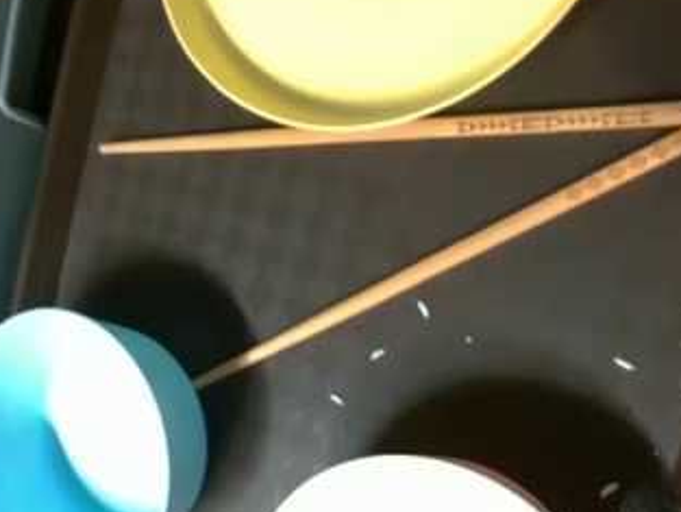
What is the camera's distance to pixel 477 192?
10.30 inches

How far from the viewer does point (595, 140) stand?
0.25m

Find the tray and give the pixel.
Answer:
[564, 354]

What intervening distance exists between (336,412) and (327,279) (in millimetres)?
53

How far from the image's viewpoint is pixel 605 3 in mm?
248

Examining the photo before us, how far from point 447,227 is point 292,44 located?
0.321ft

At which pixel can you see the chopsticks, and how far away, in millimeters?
(518,225), 256 millimeters

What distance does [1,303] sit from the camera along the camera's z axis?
335 millimetres

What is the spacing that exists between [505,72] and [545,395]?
0.11m

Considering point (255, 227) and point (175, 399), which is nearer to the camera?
point (175, 399)

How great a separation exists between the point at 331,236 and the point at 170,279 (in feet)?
0.26

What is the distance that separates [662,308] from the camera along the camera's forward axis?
23.8 cm

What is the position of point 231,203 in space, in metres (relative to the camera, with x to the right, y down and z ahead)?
(-0.047, -0.022, 0.300)

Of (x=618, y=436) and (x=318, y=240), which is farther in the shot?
(x=318, y=240)

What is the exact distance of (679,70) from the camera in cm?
23.9

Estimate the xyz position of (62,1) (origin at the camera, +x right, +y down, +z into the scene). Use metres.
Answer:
(-0.134, -0.123, 0.332)

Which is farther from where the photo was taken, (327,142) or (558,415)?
(327,142)

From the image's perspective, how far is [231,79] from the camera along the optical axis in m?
0.29

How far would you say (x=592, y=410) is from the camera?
24.5 cm
